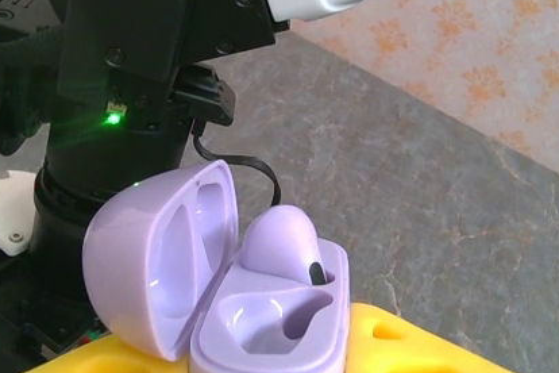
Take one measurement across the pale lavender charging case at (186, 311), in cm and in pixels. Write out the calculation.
Real size ~ 3.4 cm
Opposite edges: (96, 311), (347, 311)
Size in pixels = 347 - 96 = 251 px
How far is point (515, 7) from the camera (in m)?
0.633
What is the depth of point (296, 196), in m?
0.483
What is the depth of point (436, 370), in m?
0.068
